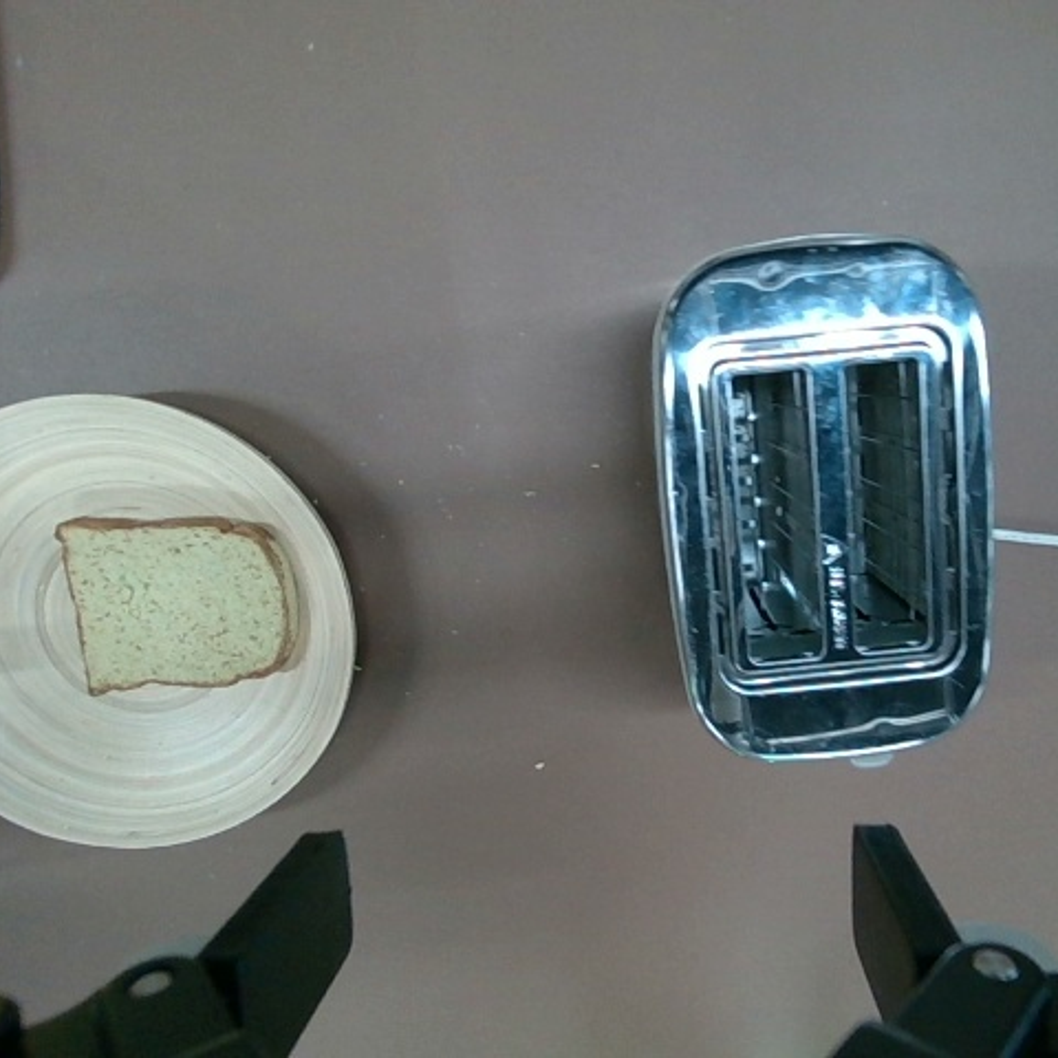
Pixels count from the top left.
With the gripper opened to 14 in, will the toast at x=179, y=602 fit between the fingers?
Yes
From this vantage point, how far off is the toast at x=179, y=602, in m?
It's 0.57 m away.
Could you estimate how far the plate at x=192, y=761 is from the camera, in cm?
Roughly 59 cm.
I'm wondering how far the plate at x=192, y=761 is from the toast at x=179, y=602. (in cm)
About 11 cm apart.
